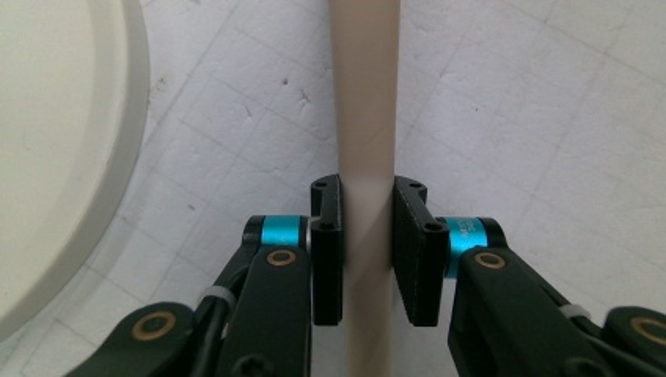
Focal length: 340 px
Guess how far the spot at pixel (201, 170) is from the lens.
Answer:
11.9 centimetres.
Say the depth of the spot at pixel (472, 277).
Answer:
6.4 centimetres.
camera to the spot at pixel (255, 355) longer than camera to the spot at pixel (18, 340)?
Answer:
No.
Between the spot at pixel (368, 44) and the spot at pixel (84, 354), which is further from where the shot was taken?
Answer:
The spot at pixel (84, 354).
